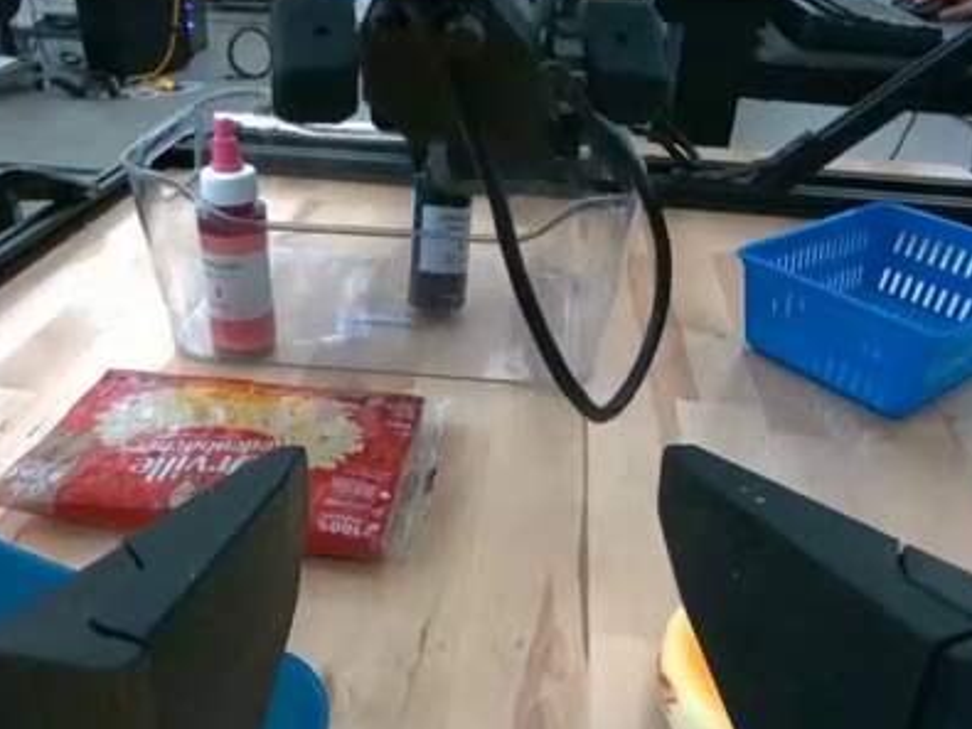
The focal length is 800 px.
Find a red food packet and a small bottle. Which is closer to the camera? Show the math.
Red food packet: pixel (156, 434), depth ≈ 33.3 cm
Small bottle: pixel (232, 230), depth ≈ 37.9 cm
Depths: 33.3 < 37.9
Answer: red food packet
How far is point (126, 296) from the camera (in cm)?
48.3
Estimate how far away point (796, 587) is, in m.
0.08
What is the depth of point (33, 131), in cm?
360.6
